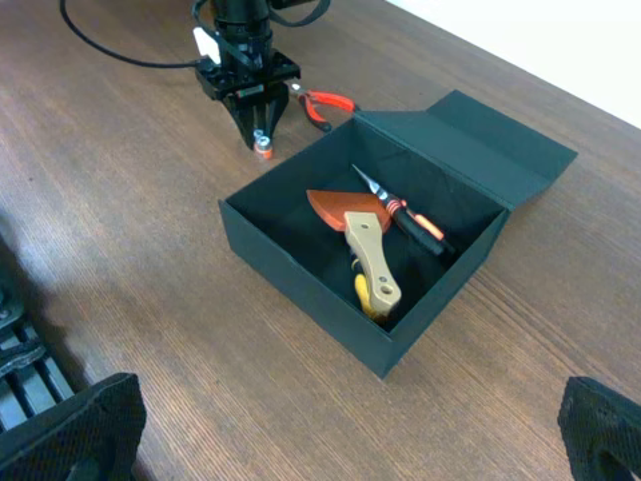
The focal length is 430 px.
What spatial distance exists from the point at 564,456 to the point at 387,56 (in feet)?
1.98

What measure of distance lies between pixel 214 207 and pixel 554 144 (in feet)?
1.50

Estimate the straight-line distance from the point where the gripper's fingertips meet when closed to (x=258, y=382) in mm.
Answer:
303

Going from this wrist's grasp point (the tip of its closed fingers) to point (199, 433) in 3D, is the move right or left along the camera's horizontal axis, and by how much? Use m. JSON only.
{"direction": "left", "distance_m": 0.103}

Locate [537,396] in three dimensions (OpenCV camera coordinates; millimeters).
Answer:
(191, 137, 368)

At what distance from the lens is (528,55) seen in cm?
67.5

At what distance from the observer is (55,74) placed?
2.146ft

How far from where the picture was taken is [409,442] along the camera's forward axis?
1.135 feet

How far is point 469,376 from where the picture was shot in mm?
379

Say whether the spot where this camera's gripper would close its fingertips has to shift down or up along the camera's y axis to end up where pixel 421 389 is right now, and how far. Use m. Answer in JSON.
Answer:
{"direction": "down", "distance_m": 0.095}

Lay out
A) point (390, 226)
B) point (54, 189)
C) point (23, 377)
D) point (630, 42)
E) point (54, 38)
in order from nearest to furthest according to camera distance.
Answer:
point (23, 377)
point (390, 226)
point (54, 189)
point (630, 42)
point (54, 38)

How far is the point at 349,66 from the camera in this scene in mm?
680

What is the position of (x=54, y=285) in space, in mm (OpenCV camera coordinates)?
(-258, 43, 437)

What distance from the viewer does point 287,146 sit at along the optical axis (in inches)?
22.18

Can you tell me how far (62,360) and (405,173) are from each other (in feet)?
1.22

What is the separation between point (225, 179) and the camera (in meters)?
0.53

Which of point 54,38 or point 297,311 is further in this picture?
point 54,38

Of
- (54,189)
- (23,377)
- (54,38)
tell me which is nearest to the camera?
(23,377)

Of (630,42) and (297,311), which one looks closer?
(297,311)

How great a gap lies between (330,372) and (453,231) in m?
0.20

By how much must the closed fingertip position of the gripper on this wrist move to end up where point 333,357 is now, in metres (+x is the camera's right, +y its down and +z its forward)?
(0.005, 0.071, 0.296)

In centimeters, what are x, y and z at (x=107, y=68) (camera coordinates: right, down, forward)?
(-31.6, -25.6, 66.4)

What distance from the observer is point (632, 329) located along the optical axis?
0.41m

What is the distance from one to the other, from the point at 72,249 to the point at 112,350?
13.2 centimetres

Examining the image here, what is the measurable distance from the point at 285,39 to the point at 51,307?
21.19 inches

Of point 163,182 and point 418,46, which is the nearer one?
point 163,182

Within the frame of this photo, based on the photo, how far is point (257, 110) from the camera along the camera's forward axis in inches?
20.77
